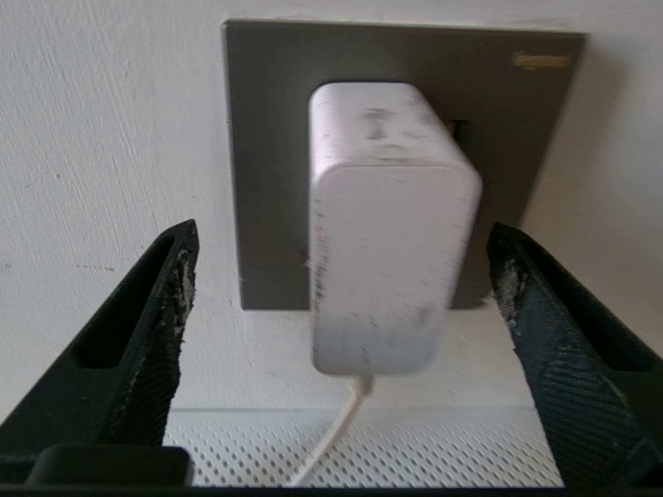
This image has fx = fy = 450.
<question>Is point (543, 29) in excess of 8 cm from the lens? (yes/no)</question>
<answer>Yes.</answer>
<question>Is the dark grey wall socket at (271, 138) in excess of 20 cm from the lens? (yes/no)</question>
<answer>No.</answer>
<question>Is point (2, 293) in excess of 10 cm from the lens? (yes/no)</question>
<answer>Yes.</answer>
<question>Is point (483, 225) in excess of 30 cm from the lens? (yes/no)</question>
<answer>No.</answer>
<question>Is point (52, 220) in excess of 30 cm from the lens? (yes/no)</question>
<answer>No.</answer>
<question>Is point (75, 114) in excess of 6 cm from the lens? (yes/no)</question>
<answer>Yes.</answer>
